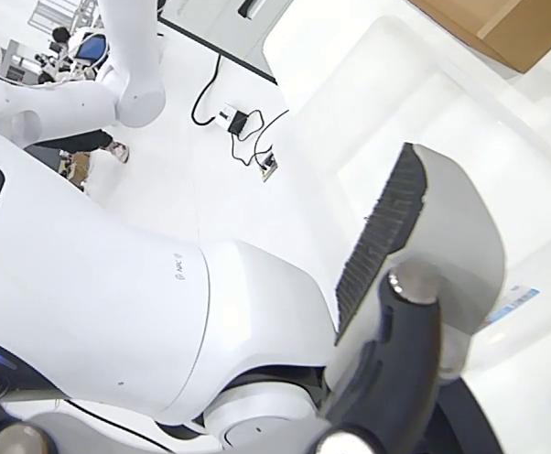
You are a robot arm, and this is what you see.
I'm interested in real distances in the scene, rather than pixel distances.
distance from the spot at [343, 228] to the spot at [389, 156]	98mm
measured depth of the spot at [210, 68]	2873mm
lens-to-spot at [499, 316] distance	389mm
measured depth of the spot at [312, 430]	67mm
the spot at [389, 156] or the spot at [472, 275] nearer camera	the spot at [472, 275]
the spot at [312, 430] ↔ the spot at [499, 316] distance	364mm
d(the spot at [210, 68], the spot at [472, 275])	3031mm
